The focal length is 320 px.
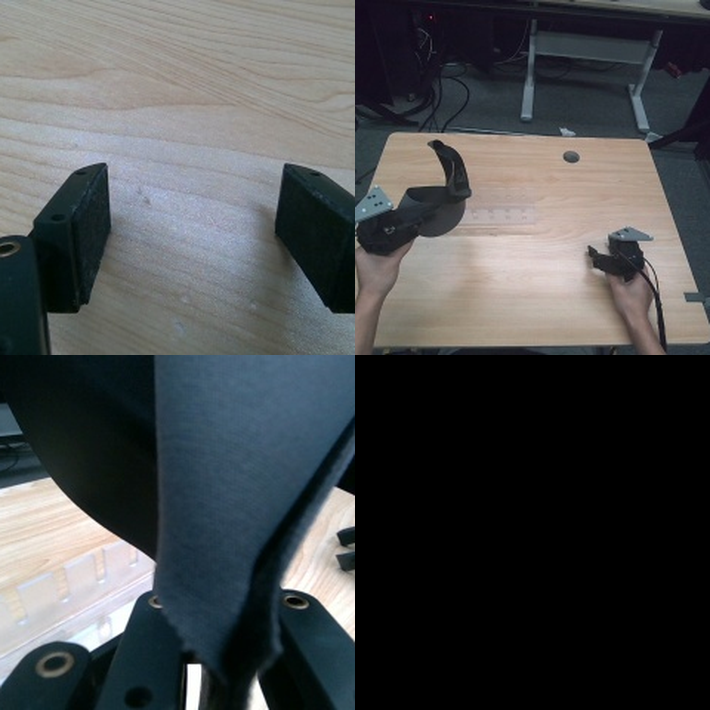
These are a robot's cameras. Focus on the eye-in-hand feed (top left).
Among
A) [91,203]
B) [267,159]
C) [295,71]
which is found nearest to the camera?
[91,203]

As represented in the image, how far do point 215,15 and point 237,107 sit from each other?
0.198ft

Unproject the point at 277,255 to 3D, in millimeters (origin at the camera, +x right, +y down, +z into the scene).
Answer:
(33, 26, 108)

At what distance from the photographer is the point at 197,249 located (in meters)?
0.11

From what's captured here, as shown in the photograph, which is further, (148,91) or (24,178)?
(148,91)

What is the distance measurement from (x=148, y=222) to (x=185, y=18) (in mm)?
110

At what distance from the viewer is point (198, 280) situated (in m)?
0.10

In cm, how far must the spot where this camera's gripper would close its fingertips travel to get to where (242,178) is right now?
2.1

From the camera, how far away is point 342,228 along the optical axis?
7.0cm

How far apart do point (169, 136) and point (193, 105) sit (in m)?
0.02

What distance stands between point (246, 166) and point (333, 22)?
9.9 centimetres

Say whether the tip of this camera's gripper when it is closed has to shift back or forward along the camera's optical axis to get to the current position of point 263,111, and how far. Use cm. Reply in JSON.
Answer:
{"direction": "forward", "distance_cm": 2.3}

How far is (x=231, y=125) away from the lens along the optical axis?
13.2 cm

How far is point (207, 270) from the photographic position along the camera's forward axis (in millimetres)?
105

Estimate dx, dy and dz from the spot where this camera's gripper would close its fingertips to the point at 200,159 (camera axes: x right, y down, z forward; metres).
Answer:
(0.003, -0.014, 0.012)

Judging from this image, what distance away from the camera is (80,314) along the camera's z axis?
9.8 centimetres

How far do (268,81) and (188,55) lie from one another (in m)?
0.04

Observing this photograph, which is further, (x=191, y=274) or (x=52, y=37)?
(x=52, y=37)

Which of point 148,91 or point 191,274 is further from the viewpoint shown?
point 148,91

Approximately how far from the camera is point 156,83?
142mm

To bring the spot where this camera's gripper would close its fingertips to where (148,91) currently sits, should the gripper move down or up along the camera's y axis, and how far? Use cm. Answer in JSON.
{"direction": "up", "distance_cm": 4.4}

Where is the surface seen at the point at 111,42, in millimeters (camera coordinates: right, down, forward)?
(-32, -65, 154)

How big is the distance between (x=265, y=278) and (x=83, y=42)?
0.13 metres

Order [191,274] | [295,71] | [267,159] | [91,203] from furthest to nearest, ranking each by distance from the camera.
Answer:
[295,71] > [267,159] > [191,274] > [91,203]

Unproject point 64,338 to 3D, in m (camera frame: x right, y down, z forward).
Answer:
(-0.034, 0.048, 0.095)

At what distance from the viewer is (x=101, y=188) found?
0.290ft

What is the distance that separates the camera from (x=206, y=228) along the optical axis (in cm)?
11.2
